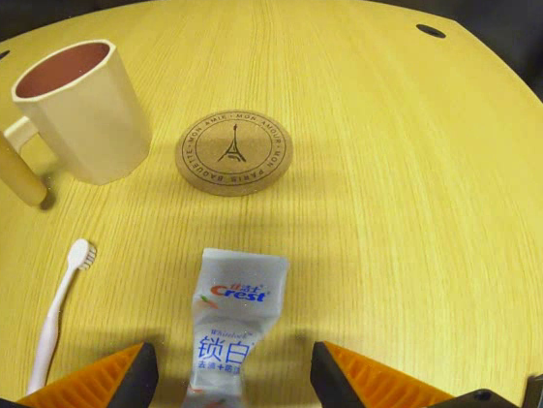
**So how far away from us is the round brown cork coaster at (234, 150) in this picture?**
0.233 meters

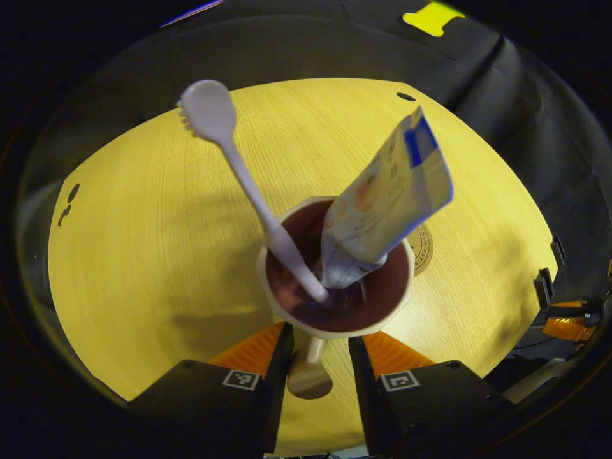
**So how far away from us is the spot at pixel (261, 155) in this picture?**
0.246 meters

